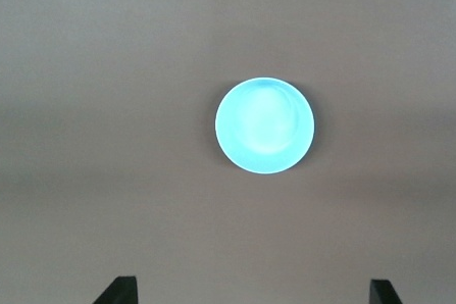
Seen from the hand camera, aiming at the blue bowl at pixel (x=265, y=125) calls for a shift up.
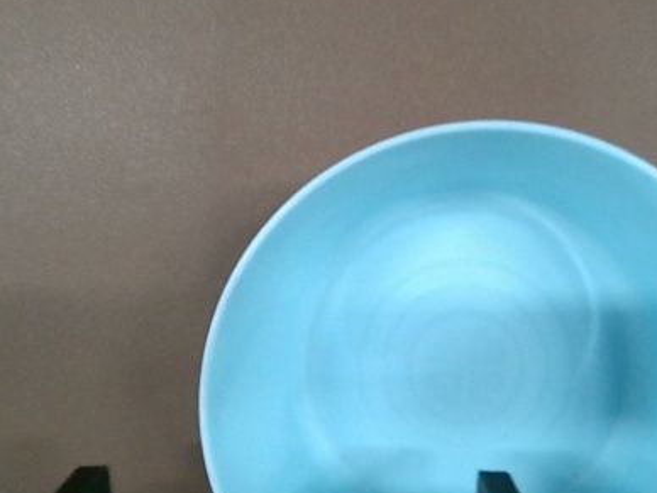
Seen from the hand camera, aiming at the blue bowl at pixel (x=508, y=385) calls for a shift up.
